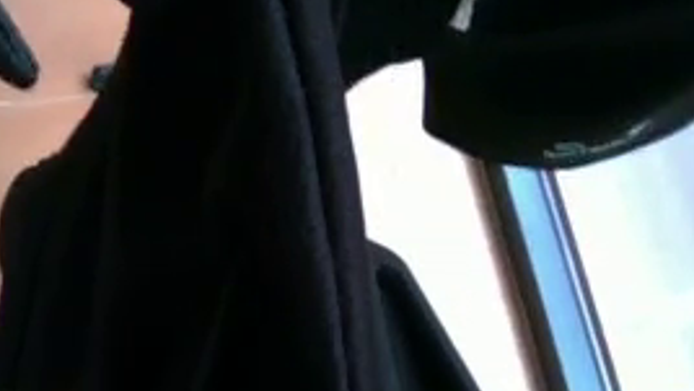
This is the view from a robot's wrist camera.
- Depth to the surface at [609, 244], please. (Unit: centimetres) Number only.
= 141.3
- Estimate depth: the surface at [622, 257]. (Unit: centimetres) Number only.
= 140.6
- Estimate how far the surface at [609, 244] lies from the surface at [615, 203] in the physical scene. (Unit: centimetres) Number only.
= 6.8
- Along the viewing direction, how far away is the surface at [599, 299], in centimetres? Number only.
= 139.1
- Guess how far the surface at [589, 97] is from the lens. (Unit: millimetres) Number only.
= 684
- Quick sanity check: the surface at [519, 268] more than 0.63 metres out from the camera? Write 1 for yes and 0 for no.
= 1
